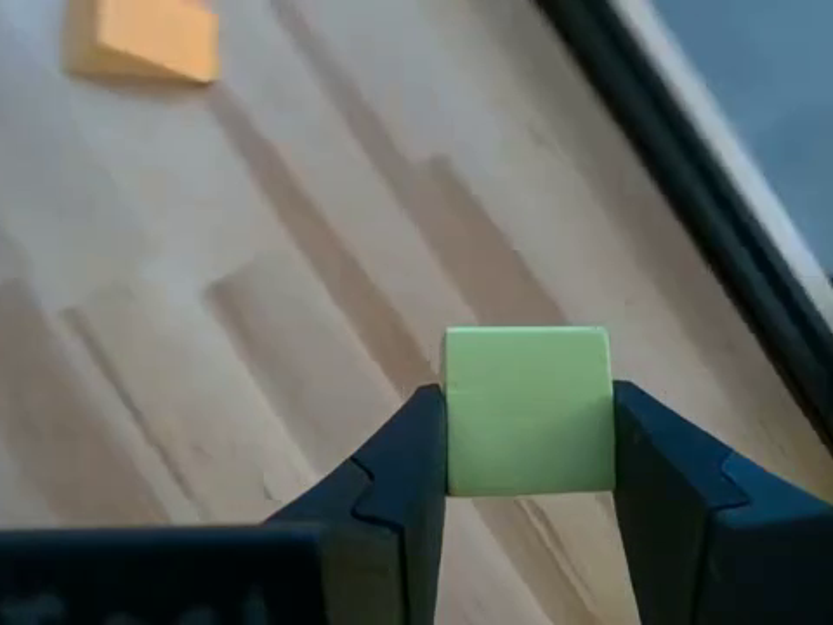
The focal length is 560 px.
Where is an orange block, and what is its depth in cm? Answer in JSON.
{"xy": [148, 40], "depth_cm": 20.7}
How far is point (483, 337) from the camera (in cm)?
10.2
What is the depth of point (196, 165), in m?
0.227
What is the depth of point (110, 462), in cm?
21.9
